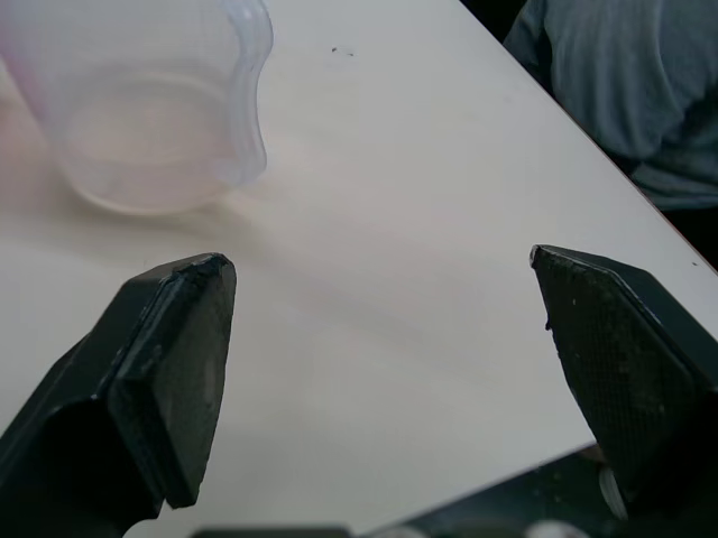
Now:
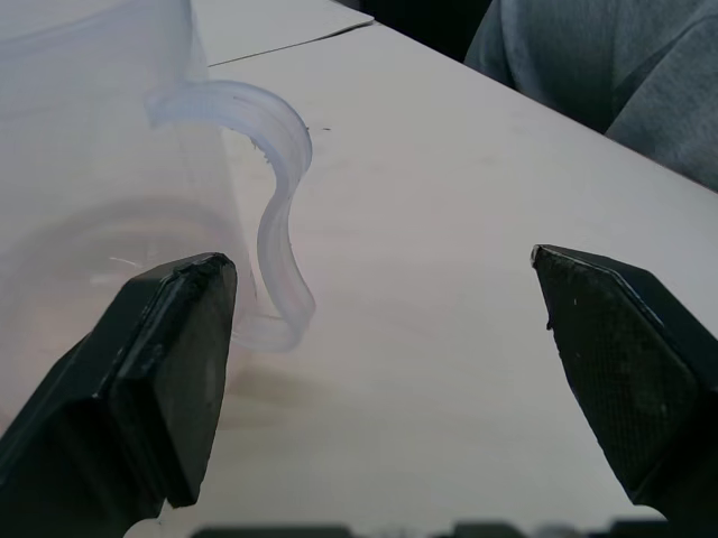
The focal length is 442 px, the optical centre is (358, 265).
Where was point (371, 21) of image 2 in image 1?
out of view
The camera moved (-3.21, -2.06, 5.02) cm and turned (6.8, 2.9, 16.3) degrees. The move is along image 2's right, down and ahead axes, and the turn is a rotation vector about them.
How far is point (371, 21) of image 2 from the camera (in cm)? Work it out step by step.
Same point in image 1: out of view, so can't triangulate
Depth ≈ 42.0 cm
